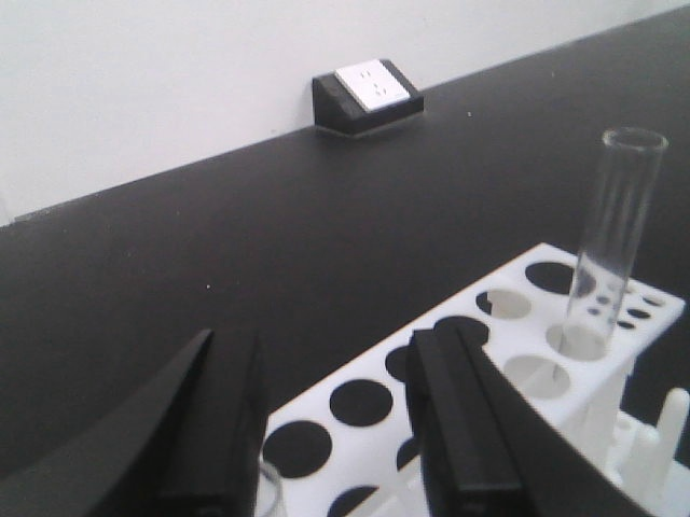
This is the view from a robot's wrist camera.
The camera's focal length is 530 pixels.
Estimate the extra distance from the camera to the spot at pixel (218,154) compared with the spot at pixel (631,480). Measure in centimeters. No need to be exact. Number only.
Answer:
47
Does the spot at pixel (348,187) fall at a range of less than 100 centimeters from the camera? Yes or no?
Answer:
Yes
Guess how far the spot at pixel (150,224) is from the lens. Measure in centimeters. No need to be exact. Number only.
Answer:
55
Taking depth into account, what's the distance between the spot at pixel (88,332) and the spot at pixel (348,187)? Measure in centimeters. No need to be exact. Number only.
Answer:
30
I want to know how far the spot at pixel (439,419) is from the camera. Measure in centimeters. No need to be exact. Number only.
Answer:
9
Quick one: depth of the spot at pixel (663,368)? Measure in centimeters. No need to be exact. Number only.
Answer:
32
